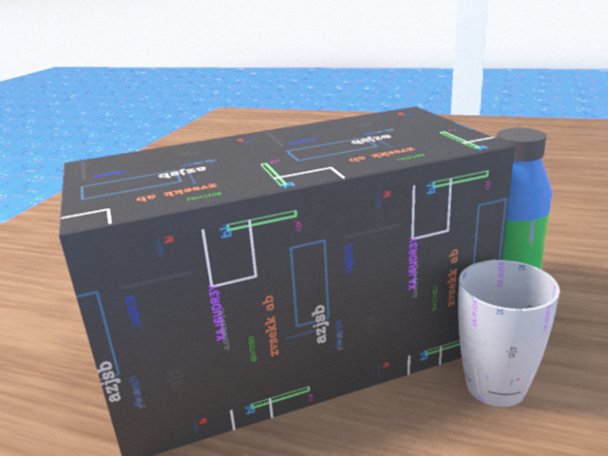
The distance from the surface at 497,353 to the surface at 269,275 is 5 inches.
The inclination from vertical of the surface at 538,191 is 23°.
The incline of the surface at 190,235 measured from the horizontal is 90°.
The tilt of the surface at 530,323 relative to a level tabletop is 88°.
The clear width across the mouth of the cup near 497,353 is 2 inches.
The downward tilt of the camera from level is 26°.
